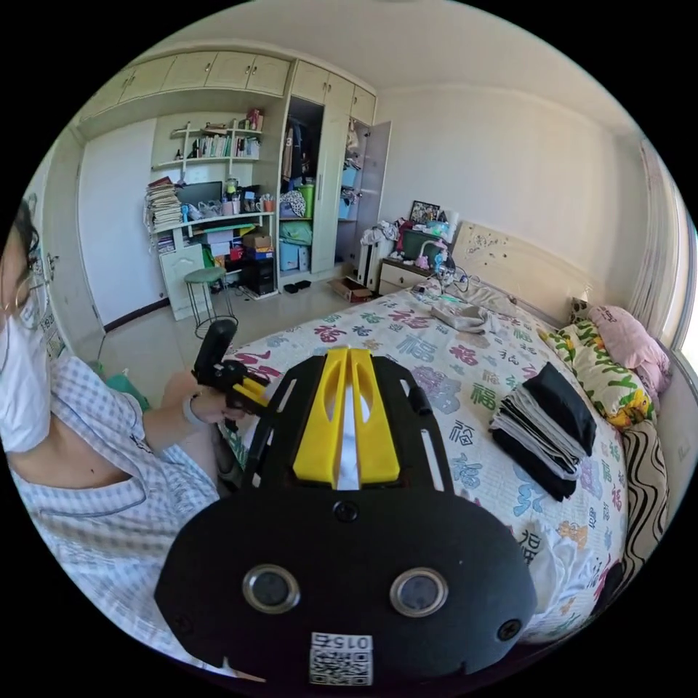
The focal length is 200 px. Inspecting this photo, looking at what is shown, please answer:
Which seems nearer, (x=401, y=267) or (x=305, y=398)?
(x=305, y=398)

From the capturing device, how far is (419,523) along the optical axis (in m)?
0.040

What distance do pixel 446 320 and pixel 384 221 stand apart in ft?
4.990

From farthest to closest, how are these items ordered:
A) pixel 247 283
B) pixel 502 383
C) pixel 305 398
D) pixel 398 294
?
pixel 247 283
pixel 398 294
pixel 502 383
pixel 305 398

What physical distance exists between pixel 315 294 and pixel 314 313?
47.4 centimetres

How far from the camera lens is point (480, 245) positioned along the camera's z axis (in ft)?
5.308

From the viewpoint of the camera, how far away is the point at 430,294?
1317 mm

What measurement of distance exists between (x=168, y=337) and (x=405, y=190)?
2.909 meters

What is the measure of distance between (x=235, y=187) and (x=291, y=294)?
4.630 ft

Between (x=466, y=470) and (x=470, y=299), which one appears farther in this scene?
(x=470, y=299)

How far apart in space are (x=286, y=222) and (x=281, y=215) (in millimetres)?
115

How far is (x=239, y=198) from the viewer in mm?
1508

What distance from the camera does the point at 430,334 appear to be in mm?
845

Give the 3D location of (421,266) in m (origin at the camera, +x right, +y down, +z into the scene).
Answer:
(0.710, -0.833, 1.788)

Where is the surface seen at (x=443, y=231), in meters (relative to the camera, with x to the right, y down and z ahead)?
(0.933, -1.175, 1.647)

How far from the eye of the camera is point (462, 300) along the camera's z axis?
1329 millimetres

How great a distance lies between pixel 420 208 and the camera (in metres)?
1.897

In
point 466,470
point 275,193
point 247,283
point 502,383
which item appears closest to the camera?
point 466,470

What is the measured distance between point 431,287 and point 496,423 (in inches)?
48.39

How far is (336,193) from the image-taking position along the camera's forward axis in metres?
2.015

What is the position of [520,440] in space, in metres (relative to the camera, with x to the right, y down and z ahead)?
(0.440, 0.223, 0.379)

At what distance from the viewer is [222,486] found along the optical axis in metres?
0.561
